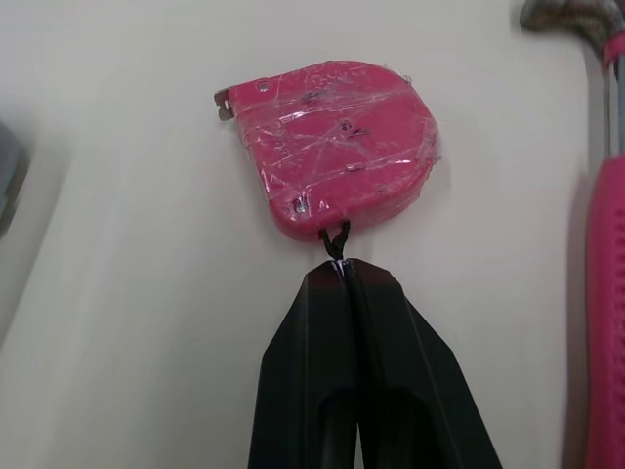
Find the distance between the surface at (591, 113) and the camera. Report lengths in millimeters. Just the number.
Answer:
138
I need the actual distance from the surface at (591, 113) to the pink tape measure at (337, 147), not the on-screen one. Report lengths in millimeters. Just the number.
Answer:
101
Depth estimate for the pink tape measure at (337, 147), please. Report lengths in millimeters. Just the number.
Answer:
107
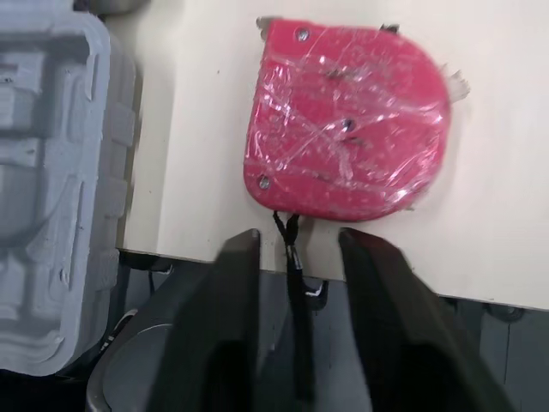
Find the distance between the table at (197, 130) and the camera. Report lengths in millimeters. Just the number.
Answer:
124
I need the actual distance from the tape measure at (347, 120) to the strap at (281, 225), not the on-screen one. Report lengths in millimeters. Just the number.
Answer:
40
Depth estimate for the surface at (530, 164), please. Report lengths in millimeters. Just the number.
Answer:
102
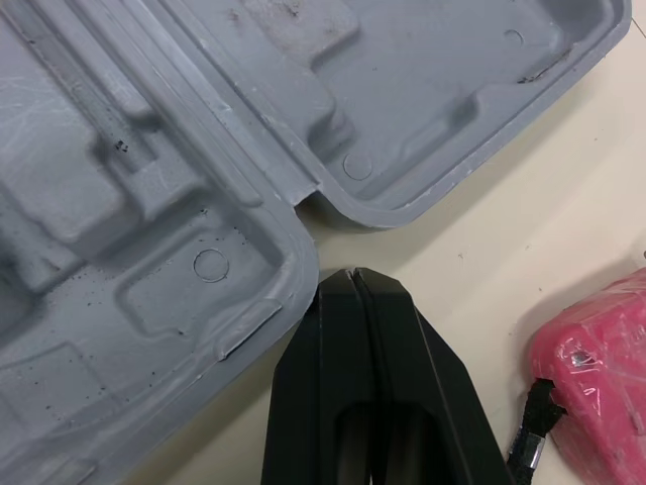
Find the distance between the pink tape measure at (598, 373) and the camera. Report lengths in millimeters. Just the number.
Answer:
99
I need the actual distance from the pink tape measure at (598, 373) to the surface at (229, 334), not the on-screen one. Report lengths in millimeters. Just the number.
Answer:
92
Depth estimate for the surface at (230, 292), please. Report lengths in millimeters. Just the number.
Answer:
96
